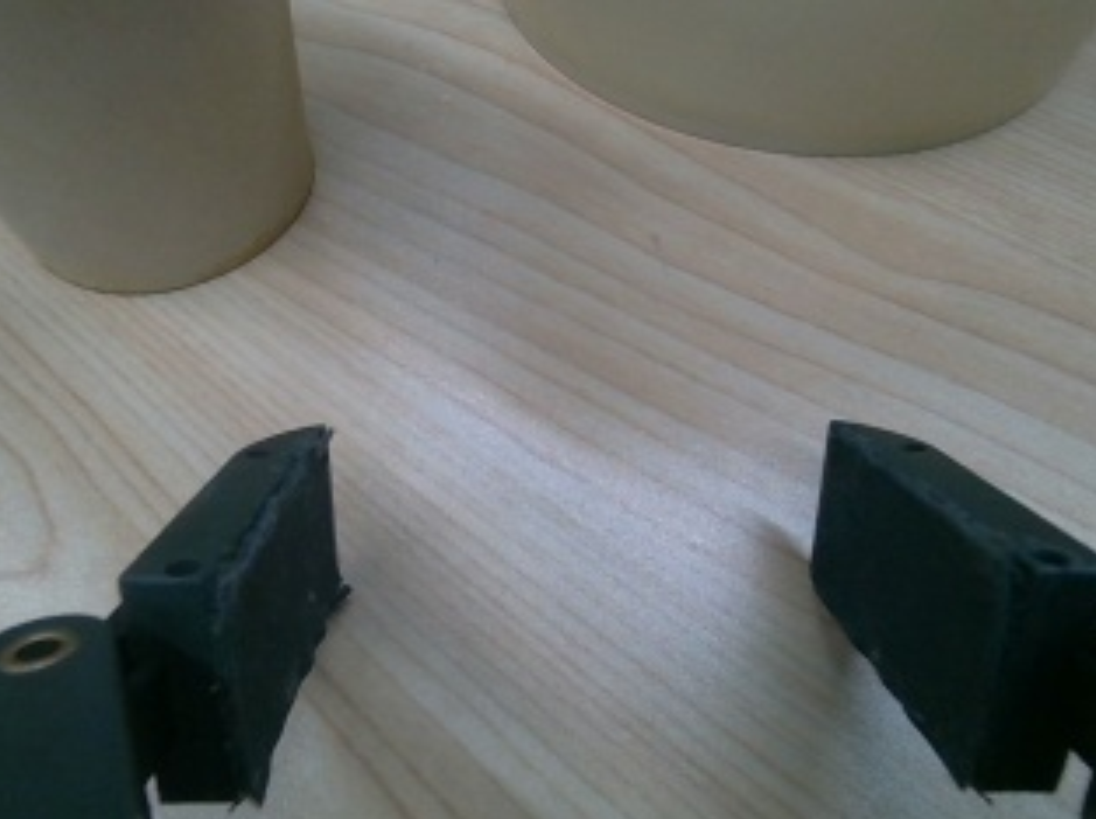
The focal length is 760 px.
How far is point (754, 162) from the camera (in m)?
0.147
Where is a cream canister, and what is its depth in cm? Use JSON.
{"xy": [803, 57], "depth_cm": 13.1}
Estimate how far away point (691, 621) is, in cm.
10.2
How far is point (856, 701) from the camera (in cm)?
9.6
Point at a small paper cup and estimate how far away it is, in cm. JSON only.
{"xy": [103, 120], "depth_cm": 10.2}
